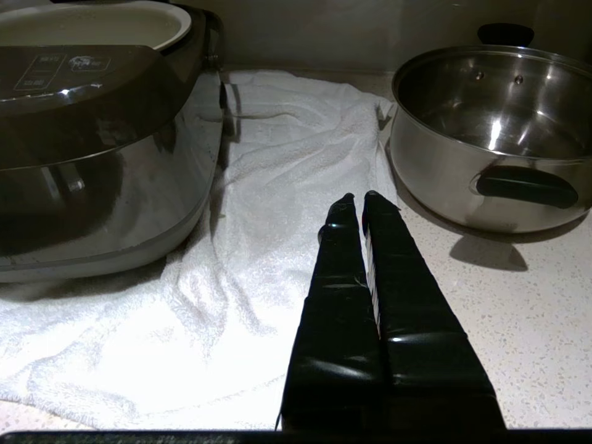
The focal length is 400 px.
- depth of the spot at pixel [470, 211]: 33cm
- sensor-to-spot at pixel [182, 65] distance: 32cm
- the spot at pixel [537, 295] range from camera: 30cm
- measured depth of the spot at pixel [134, 31]: 47cm
- the spot at pixel [114, 197] distance from lens: 28cm
- depth of the spot at pixel [169, 163]: 30cm
- the spot at pixel [565, 251] depth estimate: 33cm
